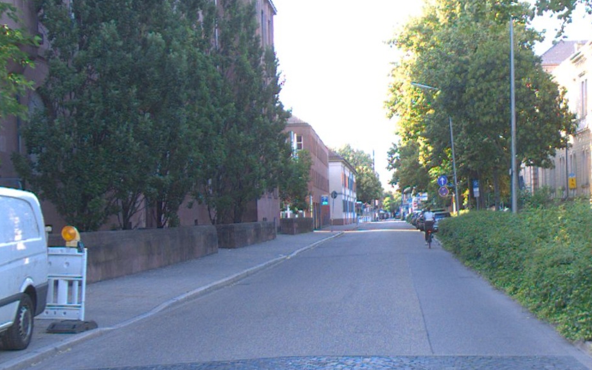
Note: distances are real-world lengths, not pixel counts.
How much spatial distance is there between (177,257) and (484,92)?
57.3ft

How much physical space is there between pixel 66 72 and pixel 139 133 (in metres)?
2.36

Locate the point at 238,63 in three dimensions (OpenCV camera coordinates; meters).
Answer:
(-2.63, -5.40, 49.39)

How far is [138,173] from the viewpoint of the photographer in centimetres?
2731

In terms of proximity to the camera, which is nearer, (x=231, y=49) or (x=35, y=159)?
(x=35, y=159)

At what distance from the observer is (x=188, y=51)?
3193cm

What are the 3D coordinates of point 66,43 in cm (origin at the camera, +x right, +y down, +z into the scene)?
(-562, -332, 2651)

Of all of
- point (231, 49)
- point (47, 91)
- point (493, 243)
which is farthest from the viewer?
point (231, 49)

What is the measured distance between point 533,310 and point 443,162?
190 ft

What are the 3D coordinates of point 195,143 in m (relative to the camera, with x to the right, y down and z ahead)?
(-2.97, -1.18, 31.47)

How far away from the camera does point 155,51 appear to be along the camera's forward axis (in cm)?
2710

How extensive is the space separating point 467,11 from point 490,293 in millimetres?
5985

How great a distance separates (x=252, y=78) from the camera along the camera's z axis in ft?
161

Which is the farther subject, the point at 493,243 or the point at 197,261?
the point at 197,261

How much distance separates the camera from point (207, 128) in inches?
1517

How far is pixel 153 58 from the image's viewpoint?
2717cm

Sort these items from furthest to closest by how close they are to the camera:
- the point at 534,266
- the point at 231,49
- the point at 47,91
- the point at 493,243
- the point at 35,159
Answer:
the point at 231,49 → the point at 47,91 → the point at 35,159 → the point at 493,243 → the point at 534,266

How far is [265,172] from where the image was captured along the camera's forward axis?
54.1 metres

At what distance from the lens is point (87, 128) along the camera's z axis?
26225 millimetres

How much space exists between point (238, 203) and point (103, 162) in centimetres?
2298

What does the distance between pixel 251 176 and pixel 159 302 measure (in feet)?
109

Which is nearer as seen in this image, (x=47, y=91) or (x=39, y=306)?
(x=39, y=306)

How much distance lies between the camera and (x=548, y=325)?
1389cm
